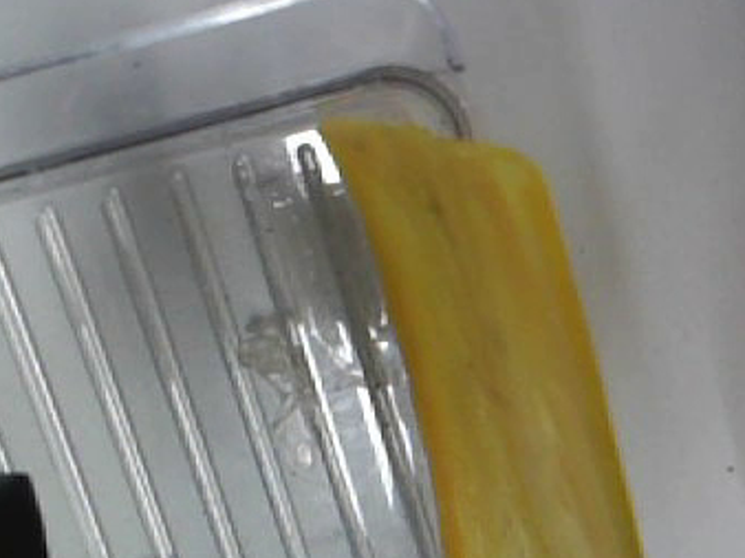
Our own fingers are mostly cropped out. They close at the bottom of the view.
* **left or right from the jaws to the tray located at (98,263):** left
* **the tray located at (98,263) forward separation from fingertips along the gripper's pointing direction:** 68 millimetres
